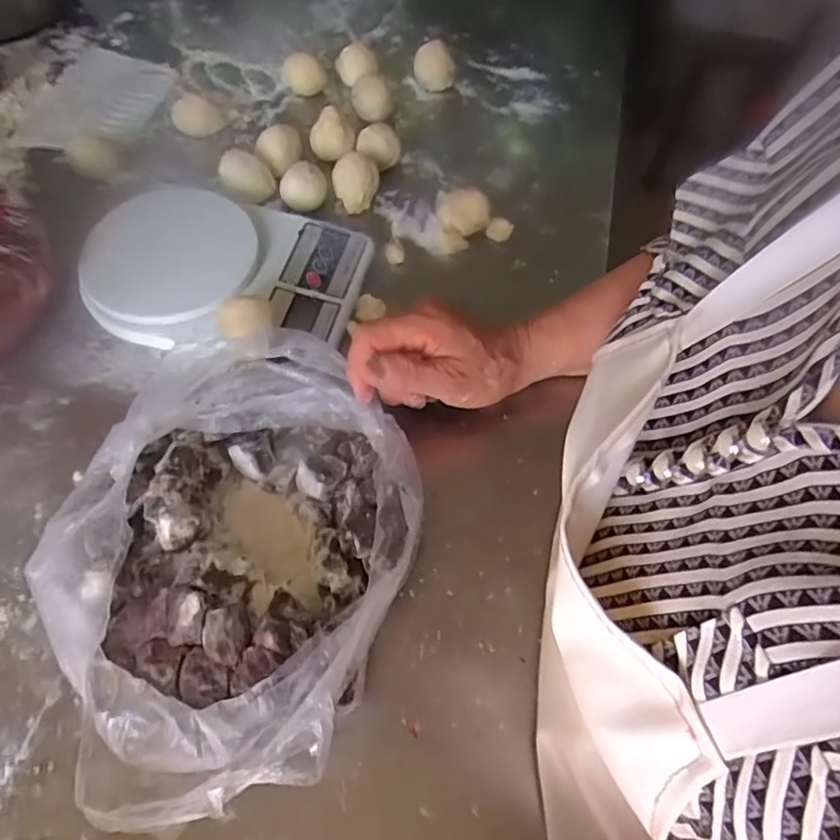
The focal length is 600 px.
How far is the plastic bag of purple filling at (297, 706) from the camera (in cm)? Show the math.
Edge pixels: (216, 343), (216, 817)
Real size ≈ 27.9 cm
Apparent size = 817 - 343 = 474 px
Distance from the camera = focal length * real size / apparent size = 600 * 27.9 / 474 = 35.3 cm
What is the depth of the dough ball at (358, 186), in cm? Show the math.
Edge pixels: (355, 151), (355, 214)
Real size ≈ 5.7 cm
Apparent size = 214 - 151 = 63 px
Distance from the camera = focal length * real size / apparent size = 600 * 5.7 / 63 = 54.3 cm
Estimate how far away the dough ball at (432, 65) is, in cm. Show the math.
Edge pixels: (435, 38), (435, 92)
Real size ≈ 5.6 cm
Apparent size = 92 - 38 = 54 px
Distance from the camera = focal length * real size / apparent size = 600 * 5.6 / 54 = 62.2 cm
